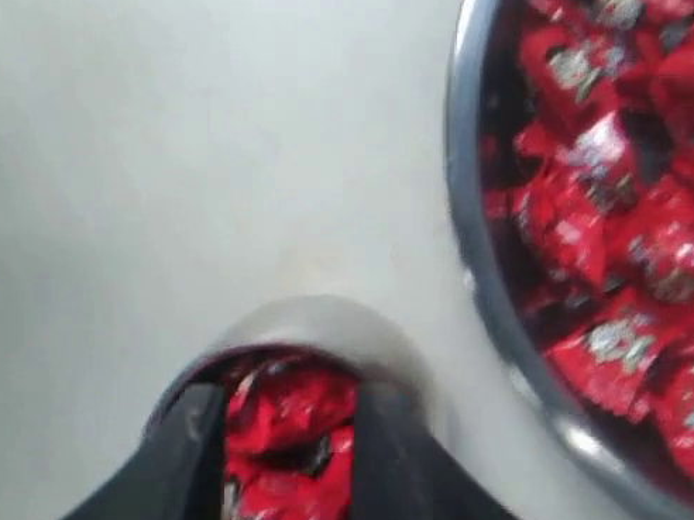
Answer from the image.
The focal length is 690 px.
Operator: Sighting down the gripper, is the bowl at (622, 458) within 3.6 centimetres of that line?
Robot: No
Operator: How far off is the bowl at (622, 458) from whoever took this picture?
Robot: Approximately 17.1 centimetres
